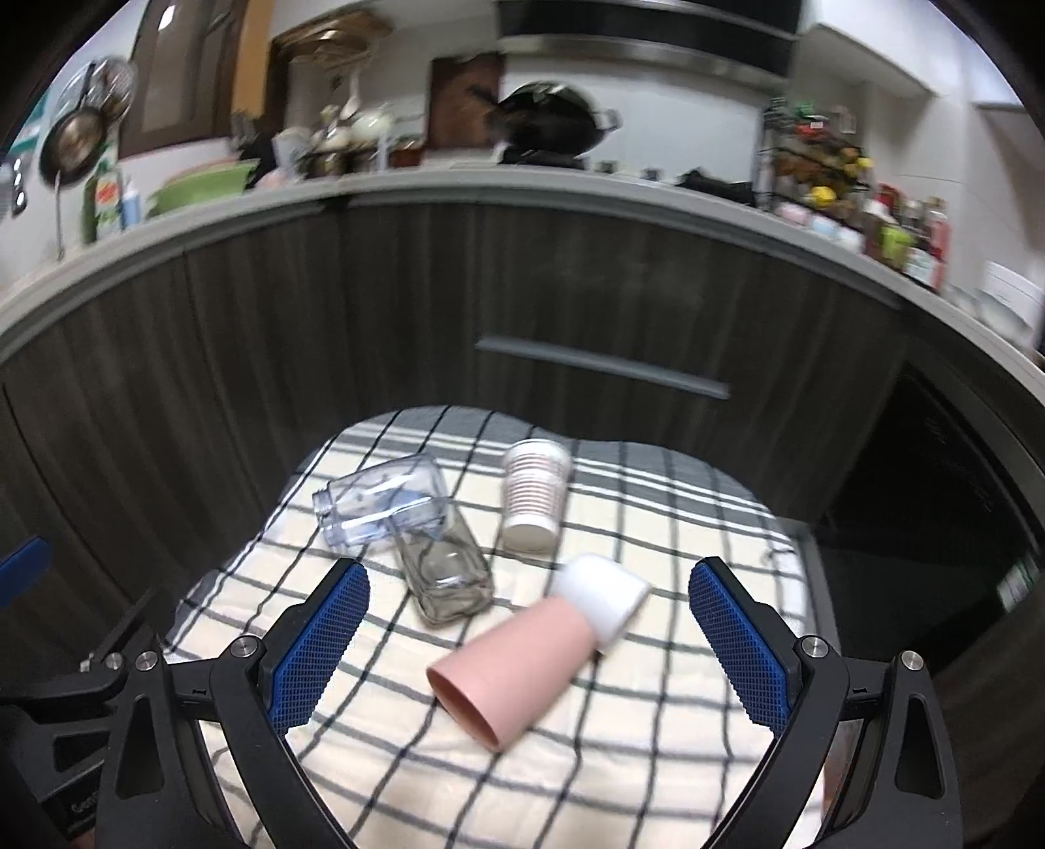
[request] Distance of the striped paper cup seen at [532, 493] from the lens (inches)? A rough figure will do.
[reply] about 14 in
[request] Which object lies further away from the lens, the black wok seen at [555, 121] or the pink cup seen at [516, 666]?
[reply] the black wok
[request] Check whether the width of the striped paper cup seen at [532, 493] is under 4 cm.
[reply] no
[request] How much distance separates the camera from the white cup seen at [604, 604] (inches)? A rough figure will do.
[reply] about 11 in
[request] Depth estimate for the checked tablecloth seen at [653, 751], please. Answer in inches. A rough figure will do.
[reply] about 9 in
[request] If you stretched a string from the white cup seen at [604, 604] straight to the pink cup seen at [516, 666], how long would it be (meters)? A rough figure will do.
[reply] about 0.08 m
